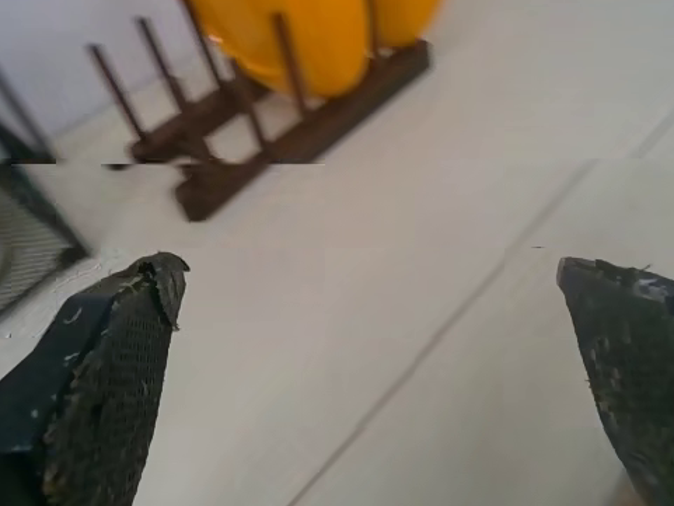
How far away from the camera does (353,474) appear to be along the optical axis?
222 millimetres

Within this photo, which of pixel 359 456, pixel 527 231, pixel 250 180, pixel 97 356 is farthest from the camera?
pixel 250 180

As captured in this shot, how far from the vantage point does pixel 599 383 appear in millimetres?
91

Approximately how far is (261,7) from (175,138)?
12.8cm

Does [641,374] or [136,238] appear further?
[136,238]

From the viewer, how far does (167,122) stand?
41.4 centimetres

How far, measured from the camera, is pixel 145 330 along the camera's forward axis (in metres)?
0.08

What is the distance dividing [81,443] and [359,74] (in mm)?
357

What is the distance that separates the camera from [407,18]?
0.37 metres

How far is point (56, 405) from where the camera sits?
60 mm

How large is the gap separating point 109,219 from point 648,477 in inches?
13.94

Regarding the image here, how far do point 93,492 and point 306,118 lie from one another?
1.081 ft

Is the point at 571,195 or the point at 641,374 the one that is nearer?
the point at 641,374

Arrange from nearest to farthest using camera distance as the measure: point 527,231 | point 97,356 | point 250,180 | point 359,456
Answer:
1. point 97,356
2. point 359,456
3. point 527,231
4. point 250,180

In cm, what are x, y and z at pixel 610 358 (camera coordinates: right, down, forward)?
(4.2, 1.6, 8.8)

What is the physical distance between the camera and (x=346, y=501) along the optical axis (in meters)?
0.22

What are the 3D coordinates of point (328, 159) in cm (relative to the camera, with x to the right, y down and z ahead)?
(-0.6, -6.1, 36.5)

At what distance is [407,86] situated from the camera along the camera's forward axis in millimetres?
401

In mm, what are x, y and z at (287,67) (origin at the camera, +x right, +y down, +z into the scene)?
(-30, -111, 331)

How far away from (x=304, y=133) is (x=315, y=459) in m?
0.21

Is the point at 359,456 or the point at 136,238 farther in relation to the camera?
the point at 136,238

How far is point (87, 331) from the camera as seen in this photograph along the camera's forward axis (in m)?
0.07

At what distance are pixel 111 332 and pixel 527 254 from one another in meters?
0.24
